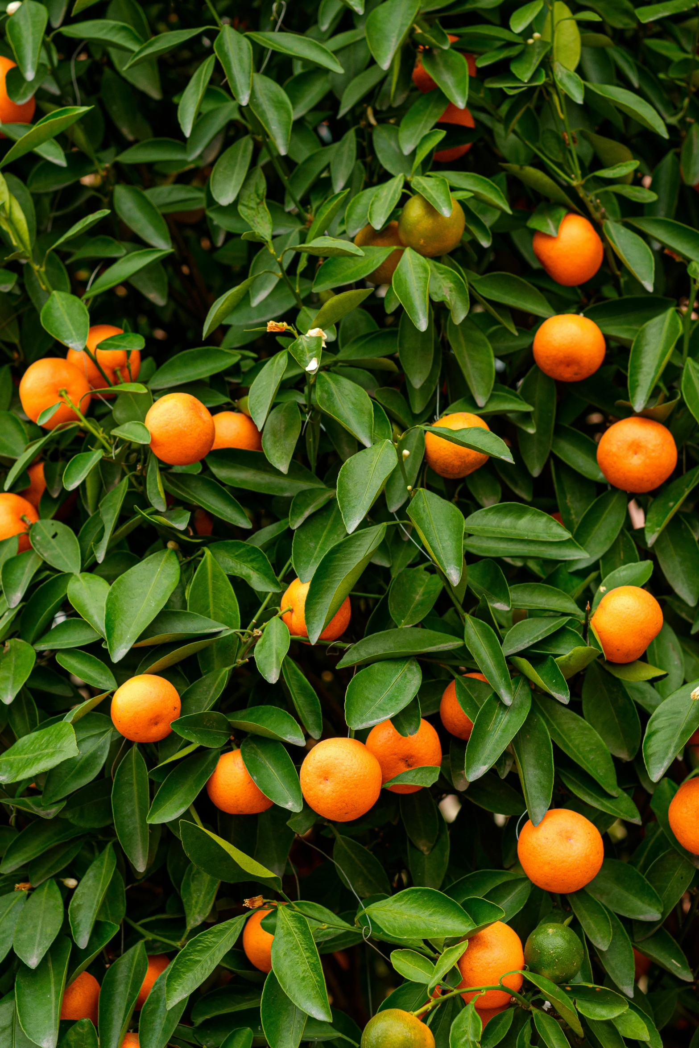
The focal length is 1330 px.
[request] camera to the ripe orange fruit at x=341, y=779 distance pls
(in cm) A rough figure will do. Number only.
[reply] 72
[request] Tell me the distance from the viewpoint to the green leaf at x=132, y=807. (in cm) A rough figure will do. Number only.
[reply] 77
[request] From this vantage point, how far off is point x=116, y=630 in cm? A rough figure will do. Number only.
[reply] 75
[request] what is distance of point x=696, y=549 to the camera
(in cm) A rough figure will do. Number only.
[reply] 84
